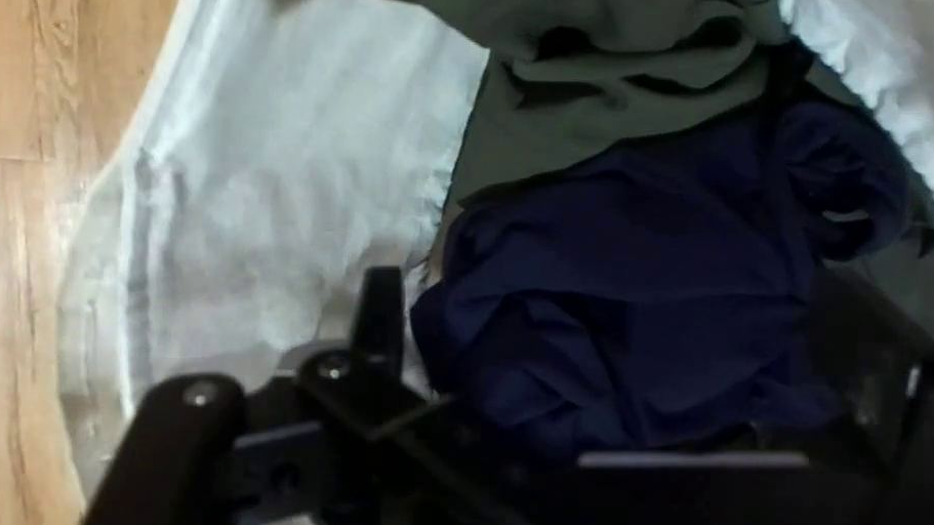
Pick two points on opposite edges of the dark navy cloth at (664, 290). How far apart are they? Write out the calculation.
Actual size: about 14.7 cm
Endpoints: (645, 145), (684, 441)
Size in pixels = sqrt((684 - 645)^2 + (441 - 145)^2) = 299 px
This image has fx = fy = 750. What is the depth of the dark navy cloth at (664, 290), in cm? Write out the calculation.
Distance from the camera = focal length * actual size / size in pixels = 750 * 14.7 / 299 = 36.9 cm
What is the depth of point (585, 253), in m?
0.354
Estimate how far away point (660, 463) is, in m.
0.098
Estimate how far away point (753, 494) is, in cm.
9.1
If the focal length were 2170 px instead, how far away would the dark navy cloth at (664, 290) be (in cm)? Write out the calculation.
Distance from the camera = focal length * actual size / size in pixels = 2170 * 14.7 / 299 = 106.7 cm
